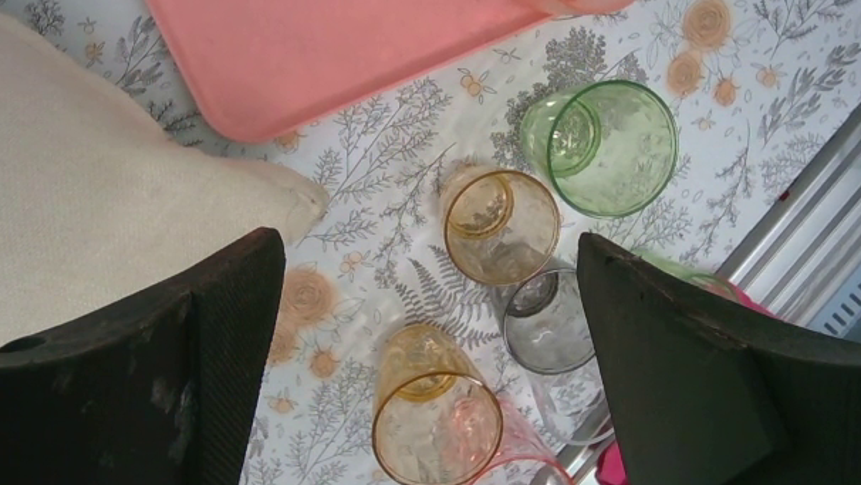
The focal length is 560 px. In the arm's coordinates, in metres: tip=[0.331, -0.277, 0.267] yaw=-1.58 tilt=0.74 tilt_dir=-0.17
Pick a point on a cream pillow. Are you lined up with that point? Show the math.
Cream pillow: at (95, 206)
Spot straight below the gripper: (383, 149)
Offset right in the picture ≈ -0.143 m
Offset up in the picture ≈ -0.012 m
Picture right, in the arm's axes = (cos(yaw), sin(yaw)) = (cos(-1.58), sin(-1.58)) = (-0.009, -1.000)
Picture up, in the arm's axes = (-sin(yaw), cos(yaw)) = (1.000, -0.009)
Move = offset right · picture right + offset up · picture up = -0.143 · (-0.009, -1.000) + (-0.012) · (1.000, -0.009) = (-0.011, 0.143) m
Target = tip + move = (0.331, -0.277) + (-0.011, 0.143) = (0.320, -0.134) m
Distance to move = √((-0.011)² + 0.143²) = 0.143 m
Lined up (within 0.02 m)? 0.143 ≥ 0.02, so no
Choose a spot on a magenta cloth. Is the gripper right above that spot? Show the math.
Magenta cloth: at (610, 468)
Spot straight below the gripper: (383, 149)
Offset right in the picture ≈ 0.176 m
Offset up in the picture ≈ -0.259 m
Picture right, in the arm's axes = (cos(yaw), sin(yaw)) = (cos(-1.58), sin(-1.58)) = (-0.009, -1.000)
Picture up, in the arm's axes = (-sin(yaw), cos(yaw)) = (1.000, -0.009)
Move = offset right · picture right + offset up · picture up = 0.176 · (-0.009, -1.000) + (-0.259) · (1.000, -0.009) = (-0.261, -0.174) m
Target = tip + move = (0.331, -0.277) + (-0.261, -0.174) = (0.070, -0.451) m
Distance to move = √((-0.261)² + (-0.174)²) = 0.314 m
Lined up (within 0.02 m)? 0.314 ≥ 0.02, so no
